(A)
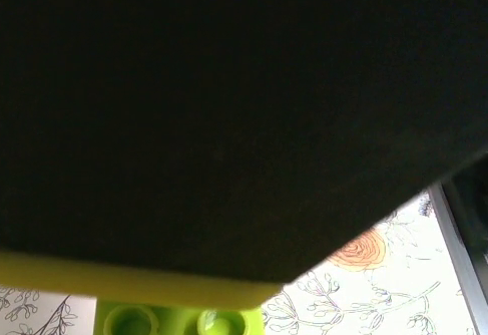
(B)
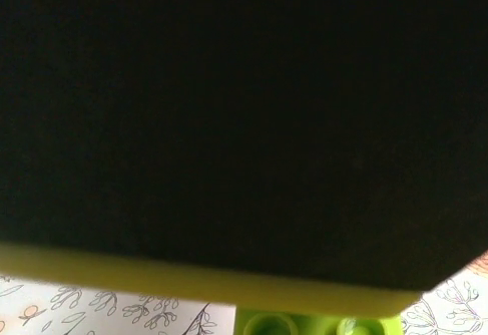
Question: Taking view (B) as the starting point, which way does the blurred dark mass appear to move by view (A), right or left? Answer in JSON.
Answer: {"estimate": "left"}

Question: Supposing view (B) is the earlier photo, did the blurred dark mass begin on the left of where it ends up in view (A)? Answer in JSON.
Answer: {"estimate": "no"}

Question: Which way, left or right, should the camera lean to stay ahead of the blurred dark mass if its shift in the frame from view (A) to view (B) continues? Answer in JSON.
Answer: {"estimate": "right"}

